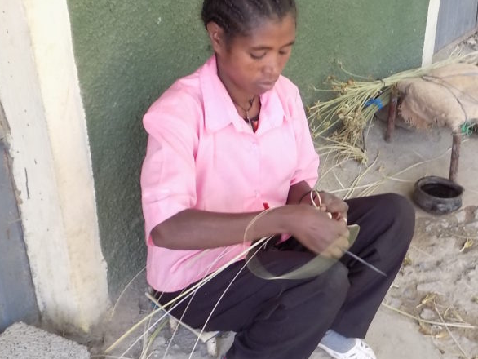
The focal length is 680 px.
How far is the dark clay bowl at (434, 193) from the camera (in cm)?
327.9
